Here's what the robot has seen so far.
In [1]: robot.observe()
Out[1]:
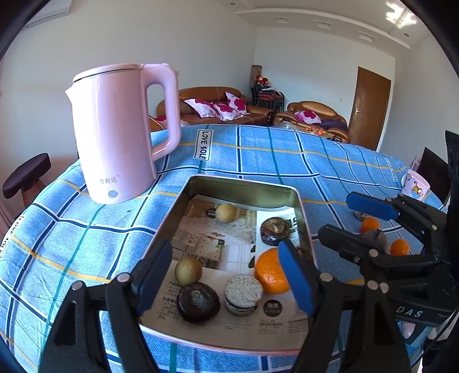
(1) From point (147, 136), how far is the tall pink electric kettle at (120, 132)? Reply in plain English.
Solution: The actual distance between point (147, 136) and the tall pink electric kettle at (120, 132) is close to 5.8 cm.
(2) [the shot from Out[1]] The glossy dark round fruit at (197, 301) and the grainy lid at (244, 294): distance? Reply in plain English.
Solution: Going straight from the glossy dark round fruit at (197, 301) to the grainy lid at (244, 294) covers 3.8 cm.
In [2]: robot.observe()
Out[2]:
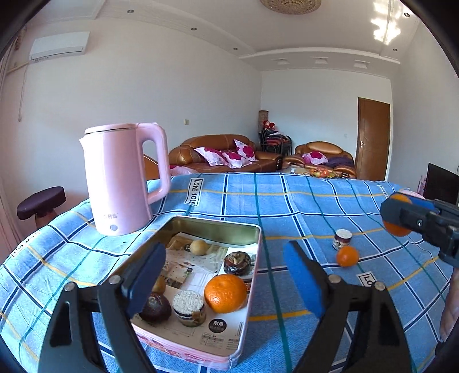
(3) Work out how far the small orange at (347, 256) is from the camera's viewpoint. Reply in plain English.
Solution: The camera's distance to the small orange at (347, 256) comes out to 20.5 cm.
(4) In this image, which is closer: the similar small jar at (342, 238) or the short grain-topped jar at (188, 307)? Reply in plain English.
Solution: Comparing the similar small jar at (342, 238) and the short grain-topped jar at (188, 307), the smaller distance from the camera belongs to the short grain-topped jar.
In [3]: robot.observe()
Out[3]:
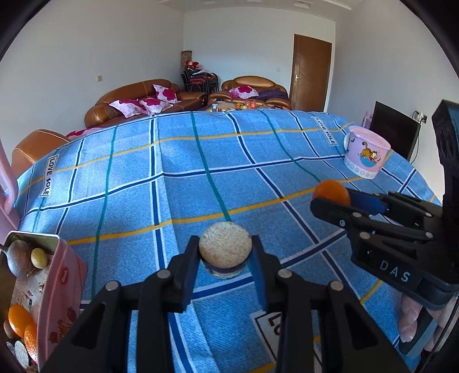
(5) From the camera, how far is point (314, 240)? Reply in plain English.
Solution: In camera coordinates, point (314, 240) has a depth of 16.7 cm.
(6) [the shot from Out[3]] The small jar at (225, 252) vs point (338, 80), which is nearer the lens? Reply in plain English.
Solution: Out of the small jar at (225, 252) and point (338, 80), closest to the camera is the small jar at (225, 252).
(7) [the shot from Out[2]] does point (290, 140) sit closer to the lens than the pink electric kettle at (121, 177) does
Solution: no
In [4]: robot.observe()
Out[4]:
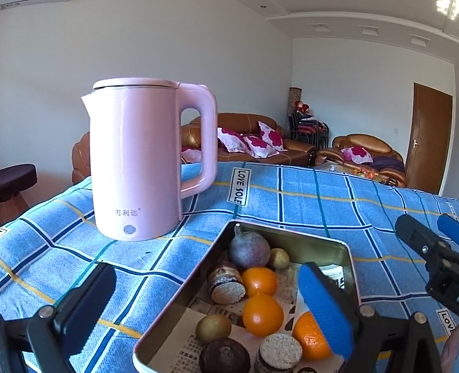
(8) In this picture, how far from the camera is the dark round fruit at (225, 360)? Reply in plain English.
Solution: The depth of the dark round fruit at (225, 360) is 11.5 cm.
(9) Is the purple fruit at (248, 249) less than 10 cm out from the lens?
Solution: no
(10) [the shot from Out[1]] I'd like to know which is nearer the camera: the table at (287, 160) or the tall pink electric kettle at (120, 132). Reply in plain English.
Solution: Of the table at (287, 160) and the tall pink electric kettle at (120, 132), the one in front from the camera's view is the tall pink electric kettle.
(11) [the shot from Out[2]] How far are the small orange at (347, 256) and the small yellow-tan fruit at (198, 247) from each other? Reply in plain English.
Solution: The distance separating the small orange at (347, 256) and the small yellow-tan fruit at (198, 247) is roughly 22.9 cm.
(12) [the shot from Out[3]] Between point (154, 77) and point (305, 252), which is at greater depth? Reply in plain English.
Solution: Given point (154, 77) and point (305, 252), the farther one from the lens is point (154, 77).
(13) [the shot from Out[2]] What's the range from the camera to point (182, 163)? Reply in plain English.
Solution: Seen from the camera, point (182, 163) lies at a depth of 237.5 cm.
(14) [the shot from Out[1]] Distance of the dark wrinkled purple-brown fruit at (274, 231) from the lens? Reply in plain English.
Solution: The z-distance from the camera to the dark wrinkled purple-brown fruit at (274, 231) is 19.4 cm.
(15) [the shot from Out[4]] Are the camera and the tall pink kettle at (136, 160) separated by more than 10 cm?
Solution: yes
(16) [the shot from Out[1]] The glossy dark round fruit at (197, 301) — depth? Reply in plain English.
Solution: The z-distance from the camera to the glossy dark round fruit at (197, 301) is 12.4 cm.
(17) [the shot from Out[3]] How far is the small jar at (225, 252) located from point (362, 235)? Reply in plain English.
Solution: A string stretched from the small jar at (225, 252) to point (362, 235) would measure 8.3 cm.
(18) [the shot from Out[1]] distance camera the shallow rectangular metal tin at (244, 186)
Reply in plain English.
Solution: The depth of the shallow rectangular metal tin at (244, 186) is 24.1 cm.
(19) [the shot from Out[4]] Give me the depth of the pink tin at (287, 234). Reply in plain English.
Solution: The distance from the camera to the pink tin at (287, 234) is 25.1 cm.
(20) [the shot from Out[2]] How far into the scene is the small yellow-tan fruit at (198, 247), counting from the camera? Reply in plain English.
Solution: The distance from the camera to the small yellow-tan fruit at (198, 247) is 25.3 cm.
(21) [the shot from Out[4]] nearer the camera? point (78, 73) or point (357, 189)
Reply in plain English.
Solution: Of point (78, 73) and point (357, 189), the one in front from the camera's view is point (357, 189).
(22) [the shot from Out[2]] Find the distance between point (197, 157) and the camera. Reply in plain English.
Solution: Along the camera's viewing axis, point (197, 157) is 242.5 cm out.
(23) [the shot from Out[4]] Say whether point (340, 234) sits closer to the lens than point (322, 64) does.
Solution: yes
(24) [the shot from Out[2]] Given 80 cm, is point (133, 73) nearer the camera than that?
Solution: no
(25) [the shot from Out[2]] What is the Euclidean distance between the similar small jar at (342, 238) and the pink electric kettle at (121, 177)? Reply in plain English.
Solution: The actual distance between the similar small jar at (342, 238) and the pink electric kettle at (121, 177) is close to 41.0 cm.
